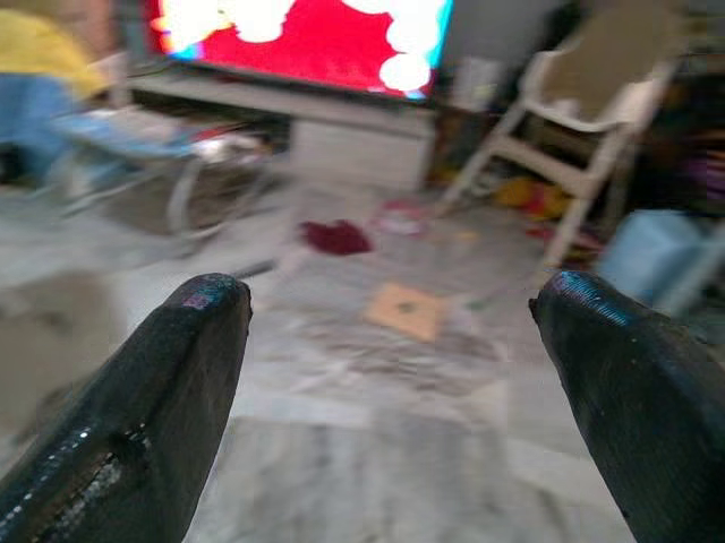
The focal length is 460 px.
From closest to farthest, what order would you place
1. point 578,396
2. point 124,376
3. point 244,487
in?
point 124,376, point 578,396, point 244,487

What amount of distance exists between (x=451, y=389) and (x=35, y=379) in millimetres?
901

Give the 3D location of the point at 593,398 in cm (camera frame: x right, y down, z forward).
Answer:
(4.0, 2.3, 8.1)

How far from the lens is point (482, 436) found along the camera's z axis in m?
1.016

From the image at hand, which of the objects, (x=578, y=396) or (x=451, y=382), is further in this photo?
(x=451, y=382)

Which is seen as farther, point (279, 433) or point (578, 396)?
point (279, 433)

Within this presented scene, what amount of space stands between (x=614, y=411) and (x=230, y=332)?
0.222ft

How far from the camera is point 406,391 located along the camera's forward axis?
1081 millimetres

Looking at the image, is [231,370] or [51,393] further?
[51,393]

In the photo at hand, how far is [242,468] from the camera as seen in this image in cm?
87.8

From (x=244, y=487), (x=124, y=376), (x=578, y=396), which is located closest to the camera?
(x=124, y=376)

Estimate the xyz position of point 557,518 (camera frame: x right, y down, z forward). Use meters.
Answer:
(0.380, 0.493, 0.893)

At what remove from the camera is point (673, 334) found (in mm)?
69

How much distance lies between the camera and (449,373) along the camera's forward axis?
1.153 meters

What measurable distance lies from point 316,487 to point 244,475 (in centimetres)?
13.9

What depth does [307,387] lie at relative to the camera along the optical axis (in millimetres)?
1042

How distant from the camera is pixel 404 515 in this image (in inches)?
33.77

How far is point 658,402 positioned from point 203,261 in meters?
1.380

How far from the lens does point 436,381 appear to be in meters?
1.124

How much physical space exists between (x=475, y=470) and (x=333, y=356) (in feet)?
1.337

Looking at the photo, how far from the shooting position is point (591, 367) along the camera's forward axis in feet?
0.266

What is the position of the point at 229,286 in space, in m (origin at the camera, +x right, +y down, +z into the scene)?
(-0.026, 0.004, 0.090)
